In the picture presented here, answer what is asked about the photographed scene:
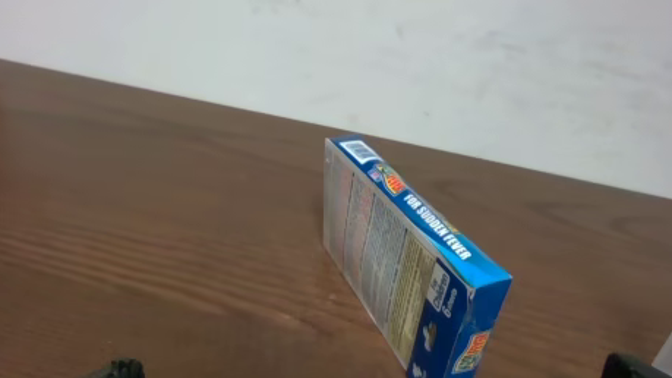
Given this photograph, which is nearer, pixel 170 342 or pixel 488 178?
pixel 170 342

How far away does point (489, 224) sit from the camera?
0.469 meters

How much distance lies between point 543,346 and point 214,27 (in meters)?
0.500

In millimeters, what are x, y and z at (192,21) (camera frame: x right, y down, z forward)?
(-171, -201, 591)

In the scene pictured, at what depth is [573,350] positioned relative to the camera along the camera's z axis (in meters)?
0.334

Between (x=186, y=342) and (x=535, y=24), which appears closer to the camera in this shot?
(x=186, y=342)

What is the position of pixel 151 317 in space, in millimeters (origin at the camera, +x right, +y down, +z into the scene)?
(-120, 84, 312)

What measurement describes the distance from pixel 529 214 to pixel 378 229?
10.53 inches

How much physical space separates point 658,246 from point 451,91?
0.285 metres

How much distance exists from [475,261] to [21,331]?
0.880 ft

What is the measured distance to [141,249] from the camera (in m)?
0.367

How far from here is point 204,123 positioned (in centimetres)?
57.7

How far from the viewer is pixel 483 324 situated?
0.798 ft

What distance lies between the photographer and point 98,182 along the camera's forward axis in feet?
1.441

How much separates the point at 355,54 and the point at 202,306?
1.195 ft

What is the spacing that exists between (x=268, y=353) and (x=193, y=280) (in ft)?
0.280

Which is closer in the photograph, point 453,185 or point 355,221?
point 355,221

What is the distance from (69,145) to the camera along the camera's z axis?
490mm

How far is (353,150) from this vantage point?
1.074ft

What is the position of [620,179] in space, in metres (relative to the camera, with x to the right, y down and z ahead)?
(0.365, -0.012, 0.588)

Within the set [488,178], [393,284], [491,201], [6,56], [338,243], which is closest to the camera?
[393,284]

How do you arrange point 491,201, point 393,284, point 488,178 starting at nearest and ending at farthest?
point 393,284
point 491,201
point 488,178

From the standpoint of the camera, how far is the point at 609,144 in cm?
57.0
